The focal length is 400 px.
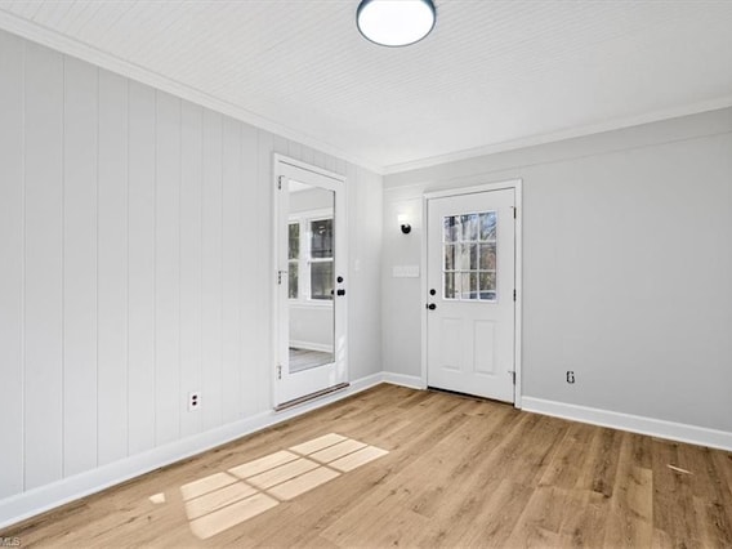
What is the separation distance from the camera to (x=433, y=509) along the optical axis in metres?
2.15

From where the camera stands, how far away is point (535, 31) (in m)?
2.10

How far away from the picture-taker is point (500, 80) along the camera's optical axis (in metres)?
2.64

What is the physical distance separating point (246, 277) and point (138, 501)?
5.26 feet

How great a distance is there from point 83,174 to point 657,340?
4131 mm

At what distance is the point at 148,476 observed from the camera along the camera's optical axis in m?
2.56

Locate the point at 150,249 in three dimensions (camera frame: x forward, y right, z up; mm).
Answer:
(2643, -1395, 163)

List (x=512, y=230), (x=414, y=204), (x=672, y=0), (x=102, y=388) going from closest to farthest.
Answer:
(x=672, y=0) < (x=102, y=388) < (x=512, y=230) < (x=414, y=204)

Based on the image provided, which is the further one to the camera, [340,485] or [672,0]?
[340,485]

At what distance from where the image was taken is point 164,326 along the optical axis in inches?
107

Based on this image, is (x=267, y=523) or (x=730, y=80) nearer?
(x=267, y=523)

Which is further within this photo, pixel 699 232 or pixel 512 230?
pixel 512 230

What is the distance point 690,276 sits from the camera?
2.96 meters

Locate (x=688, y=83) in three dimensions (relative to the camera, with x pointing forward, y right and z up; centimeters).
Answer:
(263, 217, 128)

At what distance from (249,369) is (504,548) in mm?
2183

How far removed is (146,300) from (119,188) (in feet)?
2.33

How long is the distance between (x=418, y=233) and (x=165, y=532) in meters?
3.42

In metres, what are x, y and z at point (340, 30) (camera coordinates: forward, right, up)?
(2.14, -0.13, 1.30)

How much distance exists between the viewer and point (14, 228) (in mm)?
2100

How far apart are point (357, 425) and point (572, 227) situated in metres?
2.55

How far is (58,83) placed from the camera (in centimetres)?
226

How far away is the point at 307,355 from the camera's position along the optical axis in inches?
149

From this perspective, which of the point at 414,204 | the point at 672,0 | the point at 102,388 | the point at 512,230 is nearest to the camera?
the point at 672,0
